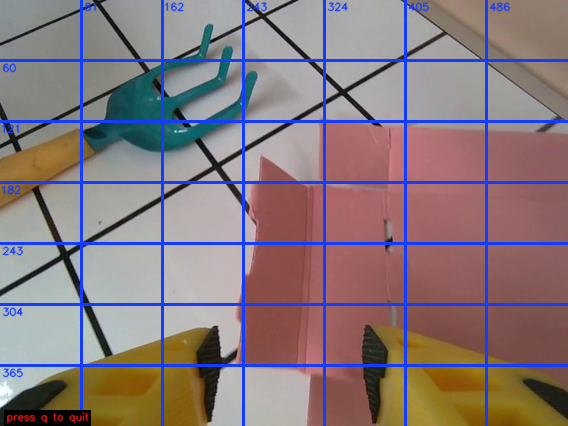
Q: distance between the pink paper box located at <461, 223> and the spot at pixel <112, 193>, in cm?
20.5 cm

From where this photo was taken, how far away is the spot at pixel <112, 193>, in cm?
21.2 cm

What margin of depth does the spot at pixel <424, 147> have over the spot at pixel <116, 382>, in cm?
14.8 cm

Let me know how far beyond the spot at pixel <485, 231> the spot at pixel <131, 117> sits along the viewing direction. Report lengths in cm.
3.4 cm

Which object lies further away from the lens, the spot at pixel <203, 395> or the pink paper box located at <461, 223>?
the pink paper box located at <461, 223>

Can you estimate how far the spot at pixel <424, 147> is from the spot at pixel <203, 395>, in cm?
19.2 cm

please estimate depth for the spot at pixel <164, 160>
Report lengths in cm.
22.0 cm

